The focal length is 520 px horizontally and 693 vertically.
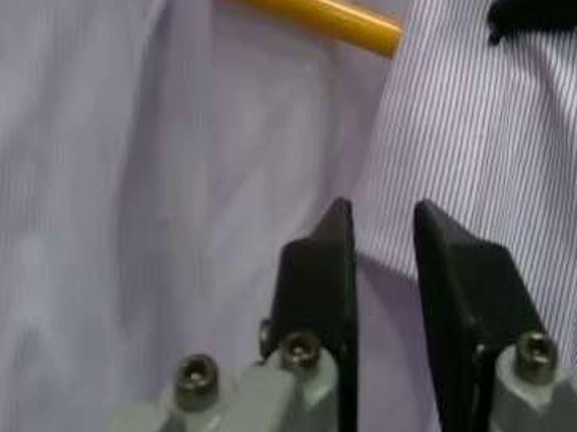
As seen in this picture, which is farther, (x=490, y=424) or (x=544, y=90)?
(x=544, y=90)

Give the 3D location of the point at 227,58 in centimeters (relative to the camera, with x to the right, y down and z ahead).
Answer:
(-2.6, -5.2, 23.5)

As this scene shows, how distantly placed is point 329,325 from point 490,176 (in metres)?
0.126

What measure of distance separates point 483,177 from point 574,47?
2.09 inches

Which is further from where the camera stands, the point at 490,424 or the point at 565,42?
the point at 565,42

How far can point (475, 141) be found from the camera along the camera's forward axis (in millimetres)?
200

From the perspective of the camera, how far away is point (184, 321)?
9.57 inches

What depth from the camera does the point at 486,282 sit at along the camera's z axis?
104 mm

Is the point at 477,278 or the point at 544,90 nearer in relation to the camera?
the point at 477,278

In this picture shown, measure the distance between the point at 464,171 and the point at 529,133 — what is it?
3.0cm

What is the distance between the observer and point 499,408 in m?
0.087

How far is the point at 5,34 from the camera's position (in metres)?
0.233

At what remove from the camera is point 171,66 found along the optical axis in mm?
232

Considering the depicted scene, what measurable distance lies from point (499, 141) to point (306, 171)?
84 millimetres

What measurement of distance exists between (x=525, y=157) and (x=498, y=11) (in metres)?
0.044

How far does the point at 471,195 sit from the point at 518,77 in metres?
0.042

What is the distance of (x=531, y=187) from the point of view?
0.198 meters

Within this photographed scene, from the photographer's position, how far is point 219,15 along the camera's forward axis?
233 mm

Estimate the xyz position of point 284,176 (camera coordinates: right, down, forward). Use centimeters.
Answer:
(-0.1, -1.3, 23.8)

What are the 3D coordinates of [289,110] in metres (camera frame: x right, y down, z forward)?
(0.001, -0.035, 0.237)

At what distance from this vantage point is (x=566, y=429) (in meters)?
0.074
